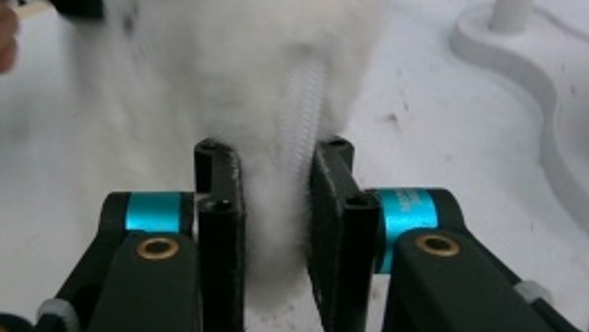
- The point at (518, 72) or the point at (491, 199): which one is nearer the camera? Tell me briefly.
- The point at (491, 199), by the look of it.
- what depth is the point at (529, 228) at
Tell me briefly.
- 21.7 cm or so.
- Give me the depth of the point at (79, 150). Tell me briefly.
- Around 27.6 cm.
- How much farther from the camera is the point at (74, 223) than the point at (206, 230)? Answer in a sentence.
- My estimate is 14.7 cm.
- Tell me the distance from the camera to the point at (291, 210). Tell me briefly.
- 10.6 cm from the camera.
- What's the spatial distance between the point at (491, 199) and the point at (518, 72)? Tell me briefly.
- About 10.1 cm apart.
- I need the actual distance from the point at (206, 230) to the point at (74, 223), not the on-screen one. Tell me briefly.
- approx 17.6 cm
